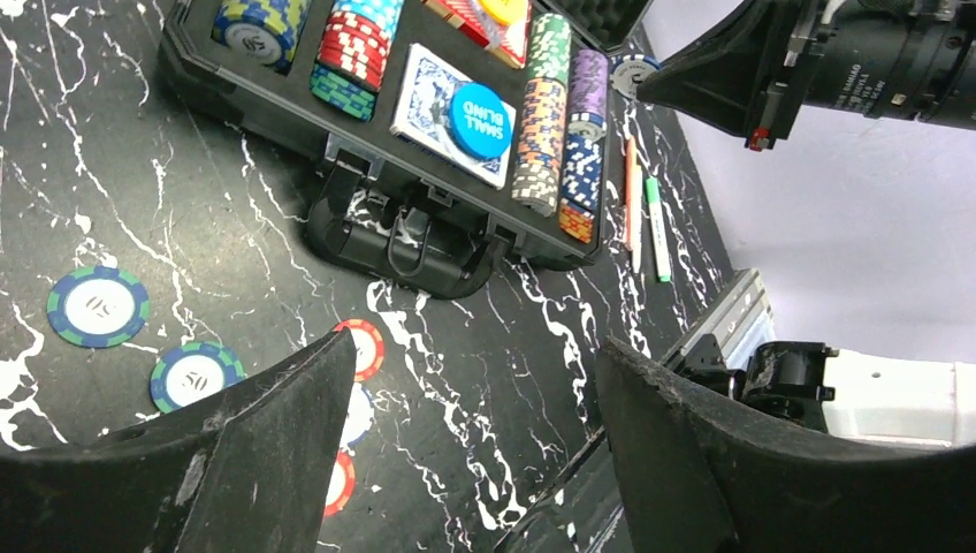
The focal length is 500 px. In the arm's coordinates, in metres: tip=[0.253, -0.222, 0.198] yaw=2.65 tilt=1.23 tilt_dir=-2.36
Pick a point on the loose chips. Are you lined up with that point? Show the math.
Loose chips: at (99, 308)
Spot straight below the gripper: (267, 369)
Error right in the picture ≈ -0.084 m
Error up in the picture ≈ 0.025 m
Picture right, in the arm's axes = (cos(yaw), sin(yaw)) = (cos(2.65), sin(2.65)) = (-0.882, 0.472)
Picture up, in the arm's axes = (-sin(yaw), cos(yaw)) = (-0.472, -0.882)
Move = error right · picture right + error up · picture up = -0.084 · (-0.882, 0.472) + 0.025 · (-0.472, -0.882) = (0.062, -0.062) m
Goal = tip + move = (0.253, -0.222) + (0.062, -0.062) = (0.315, -0.284) m
Distance to move = √(0.062² + (-0.062)²) = 0.088 m
Lined up (within 0.02 m)? 0.088 ≥ 0.02, so no
